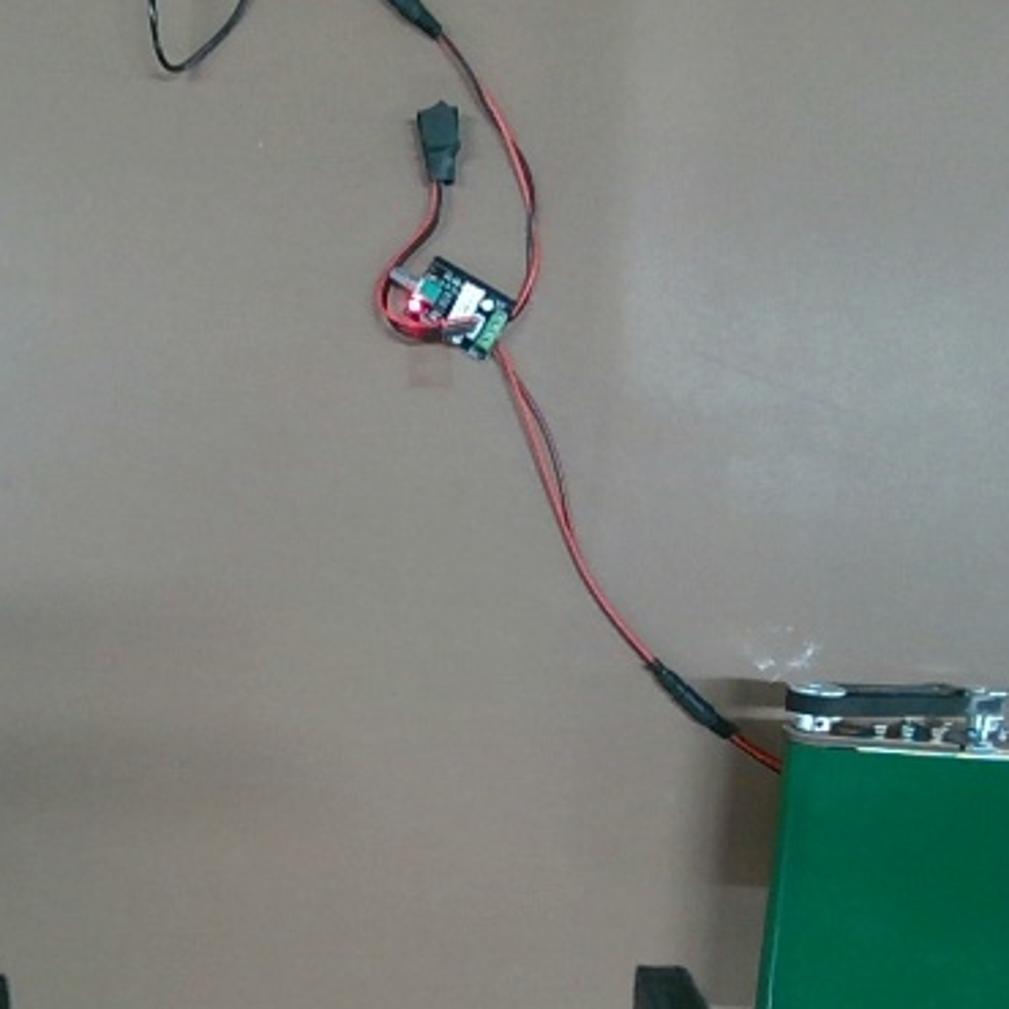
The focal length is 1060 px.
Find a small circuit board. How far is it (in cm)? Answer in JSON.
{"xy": [456, 298], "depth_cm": 54.7}
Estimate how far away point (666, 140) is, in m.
0.55
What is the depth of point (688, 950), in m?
0.60
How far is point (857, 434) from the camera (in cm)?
56.4
